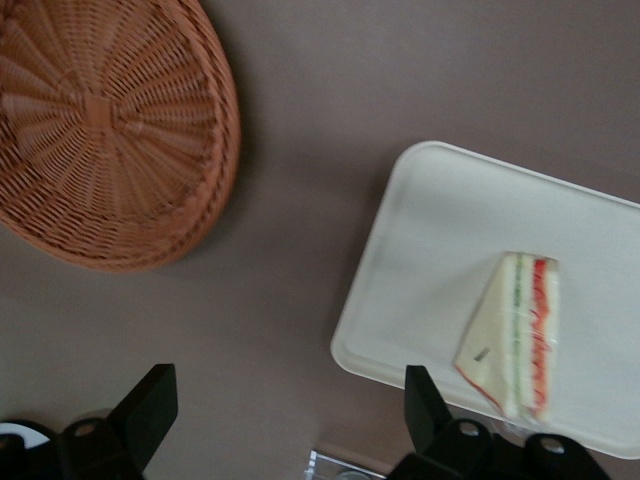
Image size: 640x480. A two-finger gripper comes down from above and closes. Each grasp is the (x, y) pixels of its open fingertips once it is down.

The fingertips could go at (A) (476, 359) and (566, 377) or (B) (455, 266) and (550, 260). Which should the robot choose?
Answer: A

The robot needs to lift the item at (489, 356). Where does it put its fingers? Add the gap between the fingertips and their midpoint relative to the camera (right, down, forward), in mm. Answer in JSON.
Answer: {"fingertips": [[463, 384], [570, 377]], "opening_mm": 90, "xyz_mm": [173, 122, 346]}

